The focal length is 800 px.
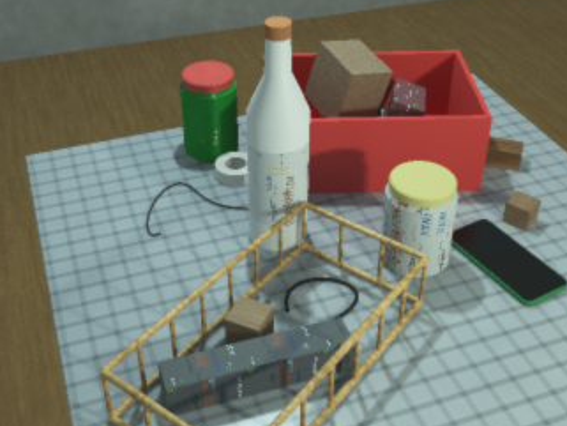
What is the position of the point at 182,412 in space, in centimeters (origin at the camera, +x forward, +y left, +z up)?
(83.5, 10.3, -20.3)

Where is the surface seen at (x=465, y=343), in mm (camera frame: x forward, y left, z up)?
(916, -203, -145)

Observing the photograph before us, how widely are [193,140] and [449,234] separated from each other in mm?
409

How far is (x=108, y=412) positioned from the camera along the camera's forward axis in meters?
0.817

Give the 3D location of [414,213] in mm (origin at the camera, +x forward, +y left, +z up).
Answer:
(935, -151, 1)

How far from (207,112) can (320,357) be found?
432 mm

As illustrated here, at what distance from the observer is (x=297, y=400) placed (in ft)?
2.479

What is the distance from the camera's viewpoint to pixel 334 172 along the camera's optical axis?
111.5cm

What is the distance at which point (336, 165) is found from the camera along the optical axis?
3.633 feet

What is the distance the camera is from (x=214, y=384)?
32.50 inches

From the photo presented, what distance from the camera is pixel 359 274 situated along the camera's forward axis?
994 millimetres

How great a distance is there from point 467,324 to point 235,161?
16.58 inches

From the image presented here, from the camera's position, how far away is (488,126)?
1078 mm

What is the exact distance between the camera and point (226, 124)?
3.809 feet

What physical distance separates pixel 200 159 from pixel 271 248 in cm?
22.4

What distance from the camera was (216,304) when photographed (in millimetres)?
961
